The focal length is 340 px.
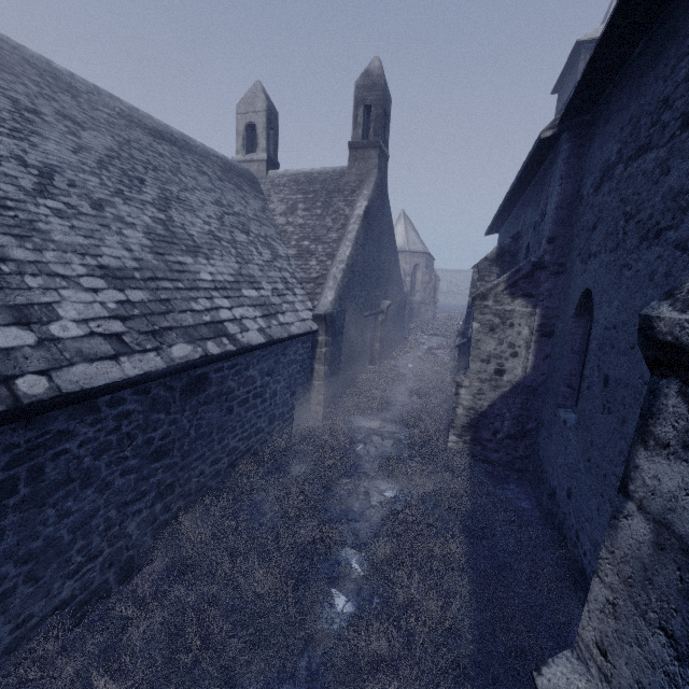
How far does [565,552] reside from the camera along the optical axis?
16.5 ft

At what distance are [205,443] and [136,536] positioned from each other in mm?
1551

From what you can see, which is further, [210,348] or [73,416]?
[210,348]

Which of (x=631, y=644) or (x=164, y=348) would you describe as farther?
(x=164, y=348)

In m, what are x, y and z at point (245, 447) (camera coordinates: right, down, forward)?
(-2.00, 2.09, 7.01)

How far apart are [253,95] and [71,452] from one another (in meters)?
17.9

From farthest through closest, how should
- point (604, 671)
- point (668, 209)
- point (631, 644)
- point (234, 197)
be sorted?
1. point (234, 197)
2. point (668, 209)
3. point (604, 671)
4. point (631, 644)

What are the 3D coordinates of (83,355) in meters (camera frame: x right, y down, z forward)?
(-2.93, 0.13, 3.87)

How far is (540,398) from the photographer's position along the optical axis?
726 centimetres

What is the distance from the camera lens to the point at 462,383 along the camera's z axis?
7797 millimetres

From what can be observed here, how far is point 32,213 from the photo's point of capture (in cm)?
474

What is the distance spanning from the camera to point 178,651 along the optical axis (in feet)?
11.3

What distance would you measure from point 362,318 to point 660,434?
39.9ft

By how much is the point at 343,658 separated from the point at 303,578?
3.58ft

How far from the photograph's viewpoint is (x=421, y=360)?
18719 millimetres

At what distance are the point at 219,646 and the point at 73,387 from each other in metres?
3.11

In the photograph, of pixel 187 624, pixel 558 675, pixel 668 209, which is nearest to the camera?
pixel 558 675

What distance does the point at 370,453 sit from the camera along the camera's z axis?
840 cm

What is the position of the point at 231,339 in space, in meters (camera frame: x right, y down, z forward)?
(-2.00, -0.09, 6.12)

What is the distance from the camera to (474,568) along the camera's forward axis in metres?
4.89

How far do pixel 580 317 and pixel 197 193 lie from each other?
9.68m

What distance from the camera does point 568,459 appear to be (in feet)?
17.5

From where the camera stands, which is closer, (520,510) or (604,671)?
(604,671)
